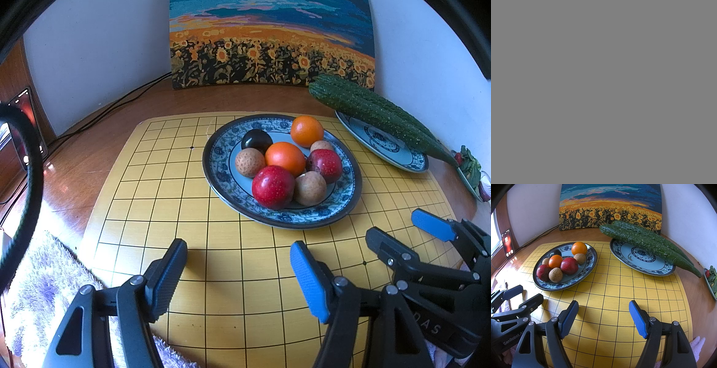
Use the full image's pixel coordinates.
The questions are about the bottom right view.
the fruit plate @ 589,267 distance to camera	15.7 cm
nearer the camera, the surface at 542,322 or the surface at 534,244	The surface at 542,322
estimated 3D distance, the surface at 649,246 to the fruit plate @ 589,267	13.0 cm
